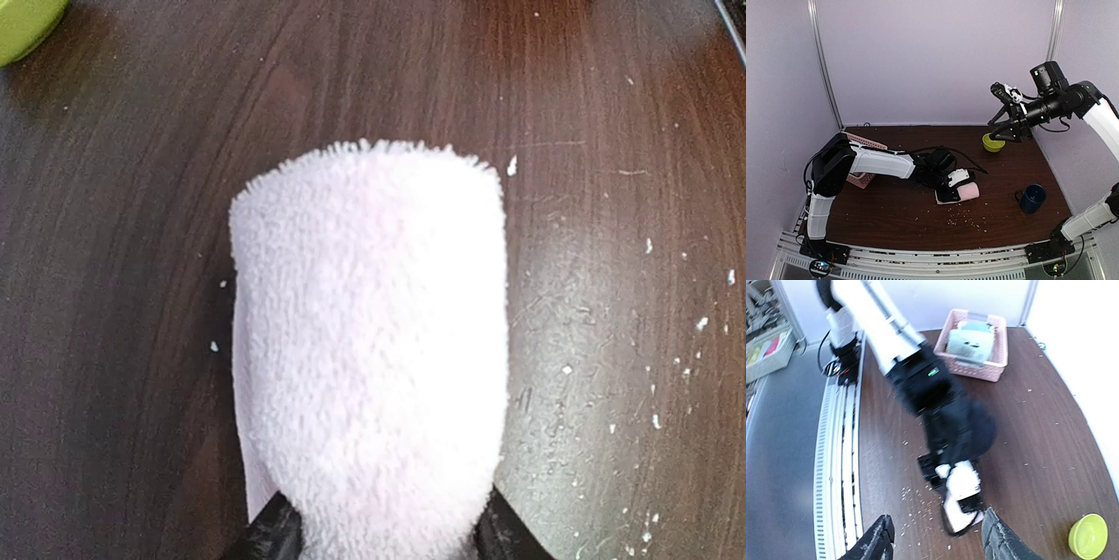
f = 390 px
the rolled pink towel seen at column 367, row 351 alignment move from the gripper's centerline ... 0.1in to the left, 1.9in up
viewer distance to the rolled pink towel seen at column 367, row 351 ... 2.7in
